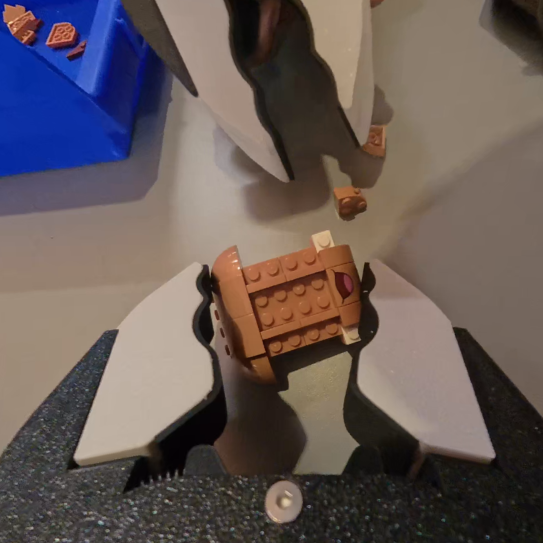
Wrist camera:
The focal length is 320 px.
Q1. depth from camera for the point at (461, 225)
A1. 6.0 in

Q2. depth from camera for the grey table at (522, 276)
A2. 5.4 in

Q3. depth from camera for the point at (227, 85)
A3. 5.7 in

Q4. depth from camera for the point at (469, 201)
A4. 6.2 in

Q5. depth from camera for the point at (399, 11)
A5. 8.6 in

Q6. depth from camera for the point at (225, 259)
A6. 5.3 in

